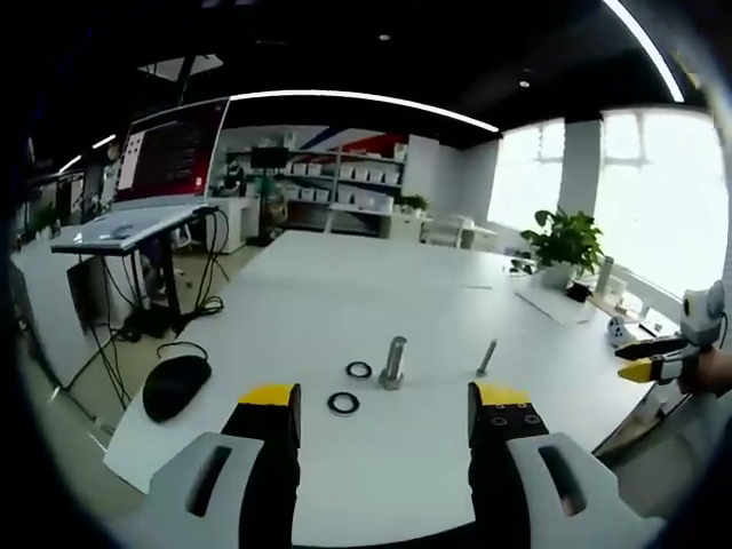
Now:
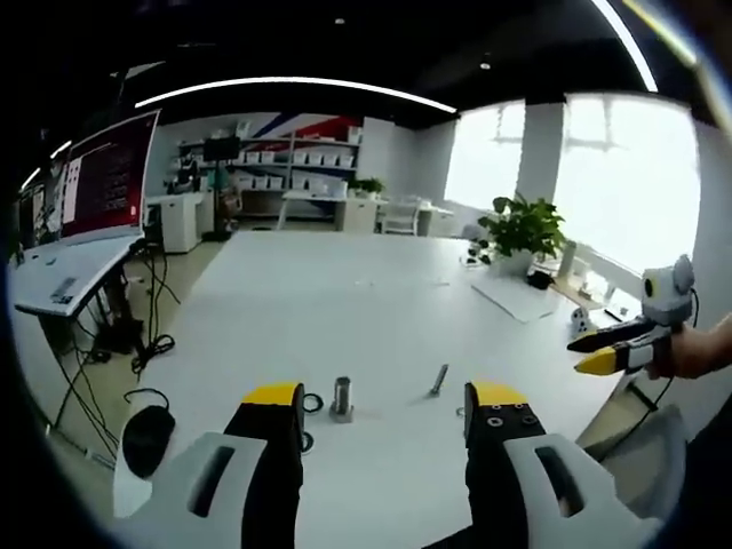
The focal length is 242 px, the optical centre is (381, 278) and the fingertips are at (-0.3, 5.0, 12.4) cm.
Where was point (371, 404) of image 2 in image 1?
[418, 376]
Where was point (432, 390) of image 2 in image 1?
[479, 369]
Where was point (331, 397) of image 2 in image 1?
[382, 364]
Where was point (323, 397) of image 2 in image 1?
[371, 365]
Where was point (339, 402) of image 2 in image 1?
[390, 367]
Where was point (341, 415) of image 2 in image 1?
[390, 381]
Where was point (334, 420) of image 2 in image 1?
[383, 386]
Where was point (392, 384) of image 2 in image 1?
[439, 362]
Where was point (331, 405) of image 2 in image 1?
[381, 371]
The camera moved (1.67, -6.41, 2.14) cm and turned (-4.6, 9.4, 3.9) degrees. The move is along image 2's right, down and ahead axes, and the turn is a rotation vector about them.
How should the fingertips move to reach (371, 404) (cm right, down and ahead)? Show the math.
Match in image 1: (418, 376)
Lens distortion: too large to triangulate
Depth ≈ 30.1 cm
Right of the camera ≈ -1.4 cm
Down from the camera ≈ 17.4 cm
From the fingertips = (right, down, depth) − fingertips = (-1.4, 17.4, 30.1) − (-0.3, 5.0, 12.4) = (-1.1, 12.4, 17.7) cm
If I closed now, would that point be between the fingertips? no
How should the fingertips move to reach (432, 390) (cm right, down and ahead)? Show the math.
Match in image 1: (479, 369)
Lens distortion: noticeable, but triangulation still works here
Corrected for the turn = (479, 369) rotated by (4.6, -9.4, -3.9) degrees = (438, 338)
Shift in y = 338 − 390 = -52 px
Pixels from centre = 338 − 278 = 60 px
Depth = (focal length × move down − pixels from centre × move ahead) ÷ shift = (242 × (-6.41) − 60 × 2.14) ÷ (-52) = (-1551.22 − 128.4) ÷ (-52) = -1679.62 ÷ (-52) = 32.3 cm
Right of the camera ≈ 7.6 cm
Down from the camera ≈ 16.5 cm
From the fingertips = (right, down, depth) − fingertips = (7.6, 16.5, 32.3) − (-0.3, 5.0, 12.4) = (7.9, 11.5, 19.9) cm
If I closed now, would that point be between the fingertips? no
